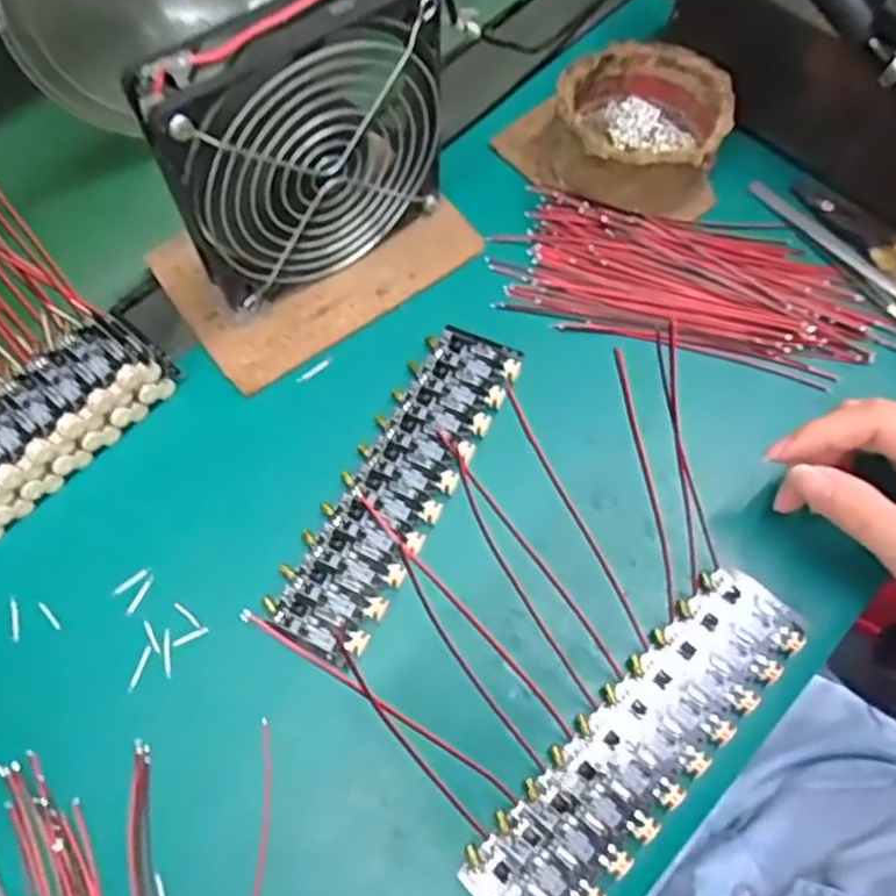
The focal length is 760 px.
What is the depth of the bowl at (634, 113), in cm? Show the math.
Opposite edges: (555, 105), (734, 105)
Real size ≈ 9.1 cm
Size in the image = 734 - 555 = 179 px
Distance = focal length · real size / size in the image = 760 · 9.1 / 179 = 38.6 cm
